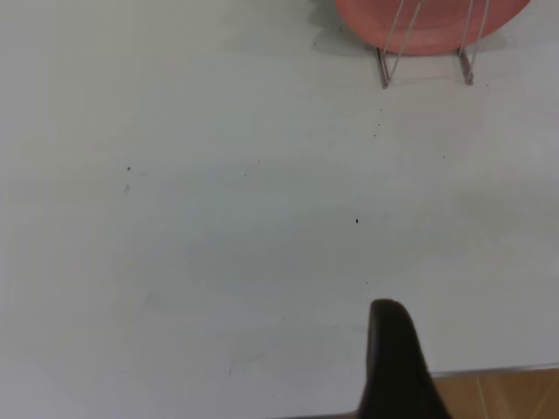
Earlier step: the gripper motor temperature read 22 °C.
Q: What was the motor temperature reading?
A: The motor temperature reading was 22 °C.
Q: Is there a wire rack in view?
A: Yes, part of a wire rack is visible.
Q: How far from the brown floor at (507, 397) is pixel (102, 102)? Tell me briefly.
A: About 448 mm, straight-line.
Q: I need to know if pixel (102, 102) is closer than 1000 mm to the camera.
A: Yes
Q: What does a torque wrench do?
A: A torque wrench tightens fasteners to a set torque.
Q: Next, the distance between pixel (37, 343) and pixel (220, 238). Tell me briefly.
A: ~166 mm
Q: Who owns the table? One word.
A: Unknown
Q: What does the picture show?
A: A pale, scuffed tabletop with a reddish rounded object in a wire rack at the top, a dark gripper finger at the bottom, and a brown surface in the corner.
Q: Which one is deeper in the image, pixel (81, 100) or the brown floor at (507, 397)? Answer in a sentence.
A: Pixel (81, 100) is the farther one.
